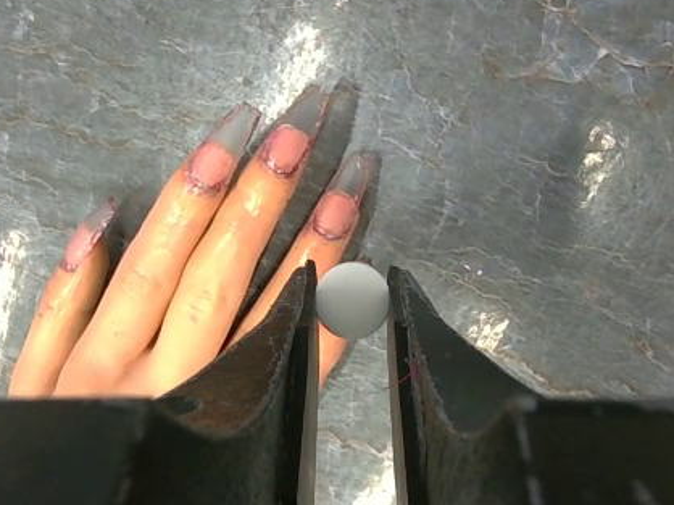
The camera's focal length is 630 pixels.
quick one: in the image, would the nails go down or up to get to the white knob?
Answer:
Down
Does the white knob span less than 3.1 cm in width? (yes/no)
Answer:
Yes
